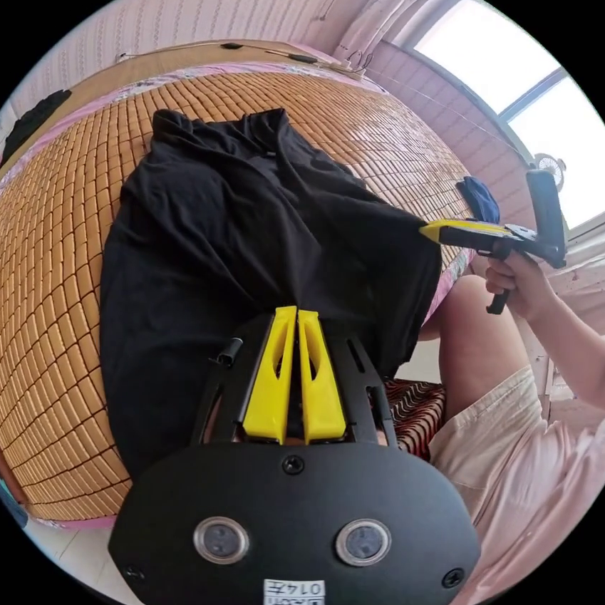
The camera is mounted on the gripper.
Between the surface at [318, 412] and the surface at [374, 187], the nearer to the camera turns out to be the surface at [318, 412].
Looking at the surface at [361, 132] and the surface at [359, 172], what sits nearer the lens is the surface at [359, 172].
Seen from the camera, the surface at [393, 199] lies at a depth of 13.7in.
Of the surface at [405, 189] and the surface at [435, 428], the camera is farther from the surface at [405, 189].
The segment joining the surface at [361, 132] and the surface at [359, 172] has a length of 8.0in.
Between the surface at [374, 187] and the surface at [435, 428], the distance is 18.0in.
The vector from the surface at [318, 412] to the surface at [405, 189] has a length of 19.1in.
